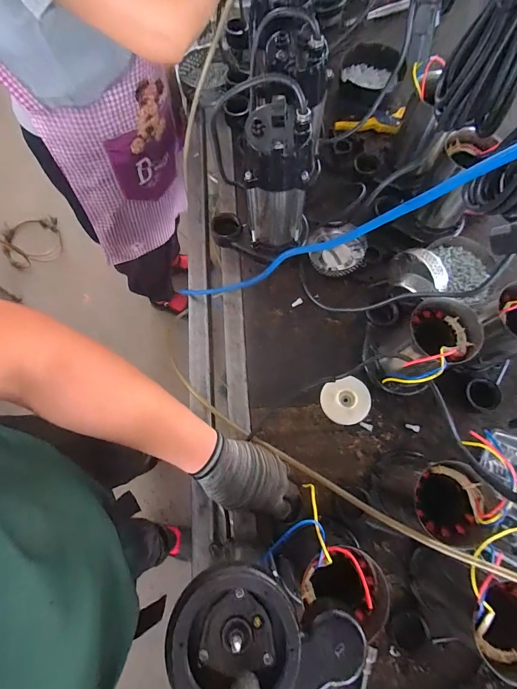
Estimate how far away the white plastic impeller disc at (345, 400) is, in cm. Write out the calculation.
Edge pixels: (319, 400), (371, 400)
True size ~ 8.8 cm
Size in pixels = 371 - 319 = 52 px
Focal length ~ 350 px
Distance from the camera = focal length * true size / size in pixels = 350 * 8.8 / 52 = 59.2 cm
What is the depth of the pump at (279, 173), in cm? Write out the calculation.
Edge pixels: (277, 95), (282, 249)
True size ~ 24.5 cm
Size in pixels = sqrt((282 - 277)**2 + (249 - 95)**2) = 154 px
Distance from the camera = focal length * true size / size in pixels = 350 * 24.5 / 154 = 55.7 cm
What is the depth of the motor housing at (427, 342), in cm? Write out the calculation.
Edge pixels: (367, 377), (477, 314)
True size ~ 19.2 cm
Size in pixels = sqrt((477 - 367)**2 + (377 - 314)**2) = 127 px
Distance from the camera = focal length * true size / size in pixels = 350 * 19.2 / 127 = 52.9 cm
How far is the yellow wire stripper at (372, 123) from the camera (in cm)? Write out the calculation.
Edge pixels: (333, 129), (404, 114)
True size ~ 16.0 cm
Size in pixels = sqrt((404 - 333)**2 + (129 - 114)**2) = 73 px
Distance from the camera = focal length * true size / size in pixels = 350 * 16.0 / 73 = 76.7 cm
